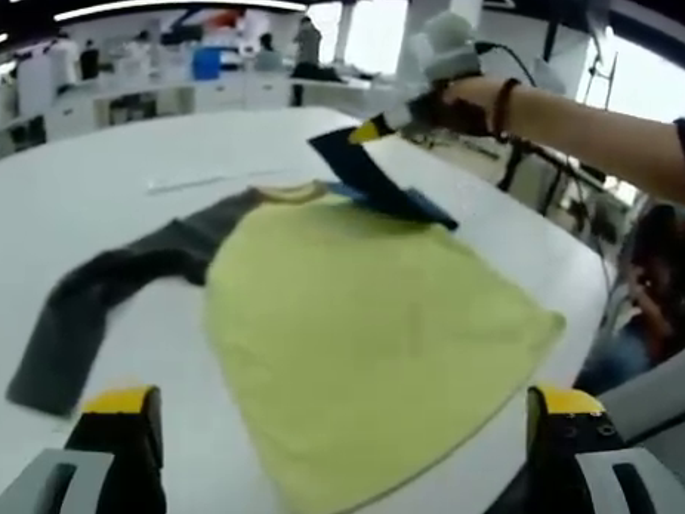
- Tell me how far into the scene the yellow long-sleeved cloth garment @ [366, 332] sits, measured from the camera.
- Roughly 29 cm
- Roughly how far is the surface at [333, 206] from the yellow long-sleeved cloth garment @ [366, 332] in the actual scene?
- Roughly 24 cm
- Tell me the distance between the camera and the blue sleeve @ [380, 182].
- Roughly 44 cm
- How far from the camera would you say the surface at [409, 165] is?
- Roughly 73 cm
